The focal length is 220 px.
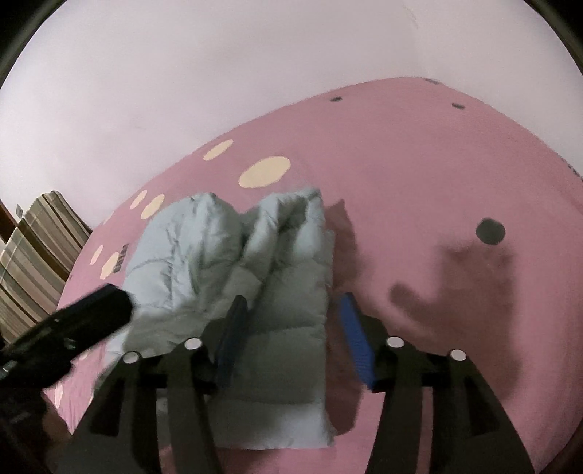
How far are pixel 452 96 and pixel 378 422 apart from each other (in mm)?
728

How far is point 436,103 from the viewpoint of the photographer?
391 millimetres

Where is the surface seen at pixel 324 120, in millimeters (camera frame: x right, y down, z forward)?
(70, -306, 477)

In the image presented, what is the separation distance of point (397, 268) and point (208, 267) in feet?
0.57

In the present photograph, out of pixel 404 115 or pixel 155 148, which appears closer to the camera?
pixel 404 115

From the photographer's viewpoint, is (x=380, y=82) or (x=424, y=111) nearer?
(x=424, y=111)

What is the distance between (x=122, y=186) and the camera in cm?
78.4

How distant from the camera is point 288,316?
0.486ft

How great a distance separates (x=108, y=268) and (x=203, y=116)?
59.9cm

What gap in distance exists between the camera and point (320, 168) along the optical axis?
357 millimetres

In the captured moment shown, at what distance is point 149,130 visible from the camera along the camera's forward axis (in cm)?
63.5

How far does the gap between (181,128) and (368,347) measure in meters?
0.88

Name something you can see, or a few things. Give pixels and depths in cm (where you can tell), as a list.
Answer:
- jacket (226, 262)
- pink bed (437, 164): 26.9 cm

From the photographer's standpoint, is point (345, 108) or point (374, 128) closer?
point (374, 128)

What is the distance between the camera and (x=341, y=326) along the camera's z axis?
189 mm

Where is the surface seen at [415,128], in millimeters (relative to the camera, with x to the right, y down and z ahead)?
(234, -230, 345)

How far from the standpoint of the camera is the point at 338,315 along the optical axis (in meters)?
0.20

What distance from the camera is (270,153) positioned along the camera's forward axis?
0.46m
